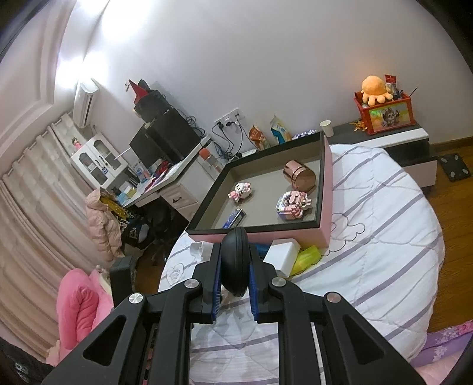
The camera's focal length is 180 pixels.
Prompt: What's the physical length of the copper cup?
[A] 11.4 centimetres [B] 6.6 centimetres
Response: [B] 6.6 centimetres

